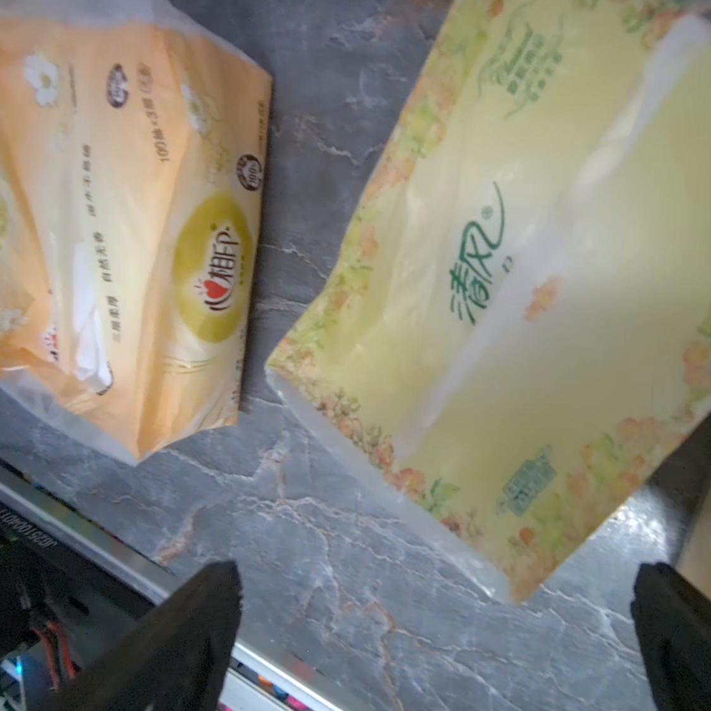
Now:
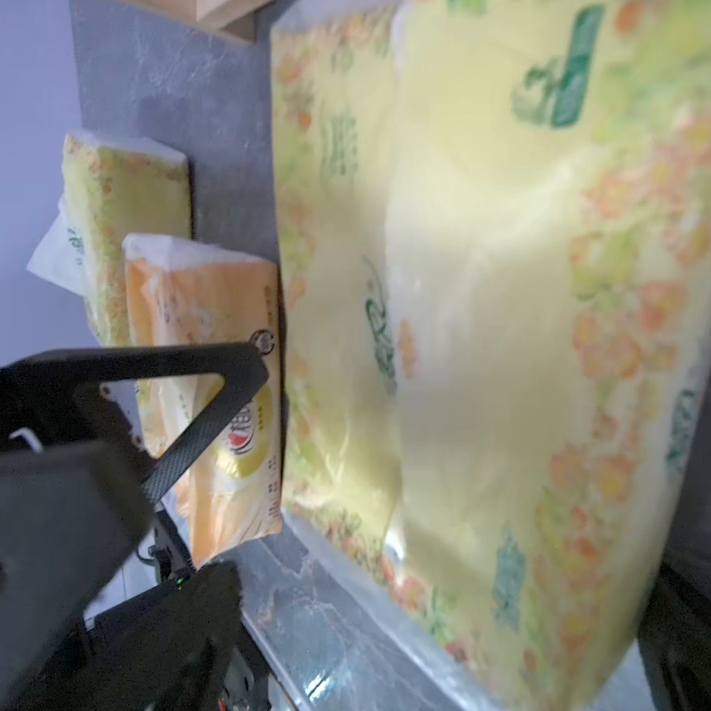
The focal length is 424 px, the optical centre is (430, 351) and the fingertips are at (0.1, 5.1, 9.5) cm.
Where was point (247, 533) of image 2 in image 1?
[206, 419]
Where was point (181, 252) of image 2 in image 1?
[165, 8]
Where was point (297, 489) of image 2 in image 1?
[295, 355]
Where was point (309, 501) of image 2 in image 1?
[302, 370]
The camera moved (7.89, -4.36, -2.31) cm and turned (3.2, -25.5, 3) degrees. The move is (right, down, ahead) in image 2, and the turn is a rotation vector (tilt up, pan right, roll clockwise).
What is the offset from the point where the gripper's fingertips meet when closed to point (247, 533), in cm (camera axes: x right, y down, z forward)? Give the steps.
Match in image 1: (206, 419)
Lens distortion: small
Without the rotation = (206, 419) rotated by (-3.2, 25.5, -3) degrees = (415, 440)
Disparity in x = 415 - 247 = 168 px
Pixels from centre = 415 - 430 = -15 px
Depth = (focal length * move right - pixels from centre * move ahead) / disparity = (424 * 7.89 - (-15) * (-2.31)) / 168 = (3345.36 - 34.65) / 168 = 3310.71 / 168 = 19.7 cm
Right of the camera: about -8.6 cm
Down from the camera: about 7.9 cm
Offset = (right, down, depth) - fingertips = (-8.6, 7.9, 19.7) - (0.1, 5.1, 9.5) = (-8.7, 2.8, 10.2) cm
Between the fingers? no
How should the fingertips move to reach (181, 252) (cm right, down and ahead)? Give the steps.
Match in image 1: (165, 8)
Lens distortion: small
Without the rotation = (165, 8) rotated by (-3.2, 25.5, -3) degrees = (373, 99)
Disparity in x = 373 - 181 = 192 px
Pixels from centre = 373 - 430 = -57 px
Depth = (focal length * move right - pixels from centre * move ahead) / disparity = (424 * 7.89 - (-57) * (-2.31)) / 192 = (3345.36 - 131.67) / 192 = 3213.69 / 192 = 16.7 cm
Right of the camera: about -9.8 cm
Down from the camera: about -3.7 cm
Offset = (right, down, depth) - fingertips = (-9.8, -3.7, 16.7) - (0.1, 5.1, 9.5) = (-9.9, -8.8, 7.2) cm
Between the fingers? no
